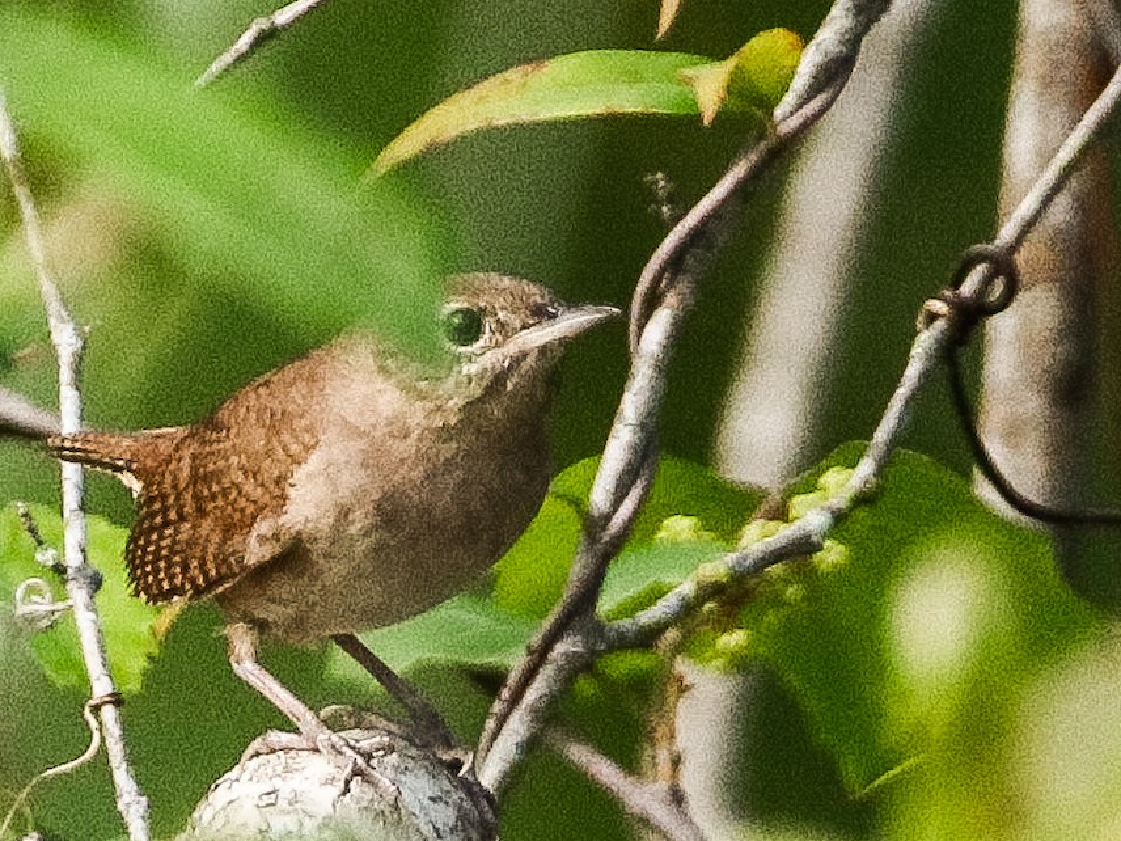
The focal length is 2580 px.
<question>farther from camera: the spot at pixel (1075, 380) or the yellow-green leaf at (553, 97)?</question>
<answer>The spot at pixel (1075, 380)</answer>
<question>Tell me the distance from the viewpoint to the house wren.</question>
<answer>45.9cm</answer>
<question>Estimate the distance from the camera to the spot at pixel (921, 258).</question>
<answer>55.4cm</answer>
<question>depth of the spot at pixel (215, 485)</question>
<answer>47.3cm</answer>
